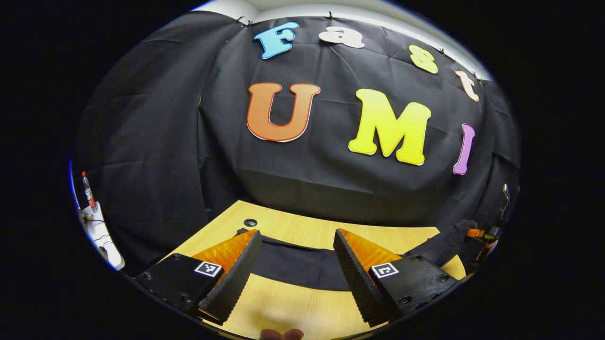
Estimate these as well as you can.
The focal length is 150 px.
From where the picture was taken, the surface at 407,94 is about 0.446 m away.
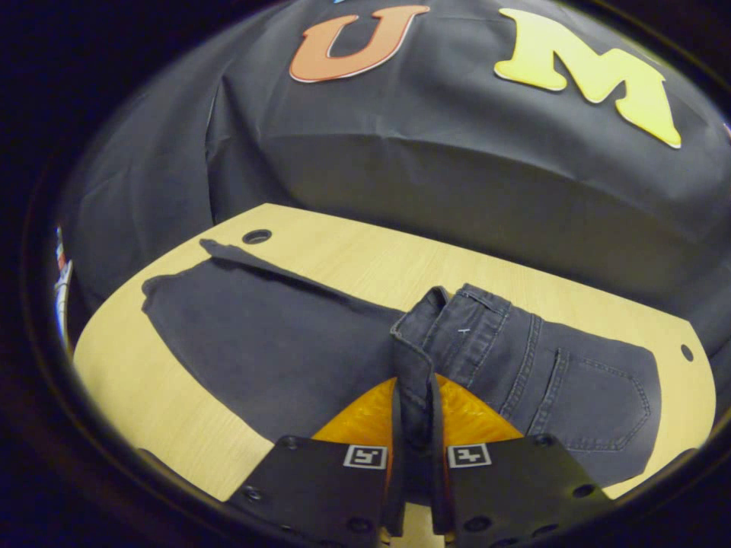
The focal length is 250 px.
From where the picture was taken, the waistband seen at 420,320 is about 0.188 m away.
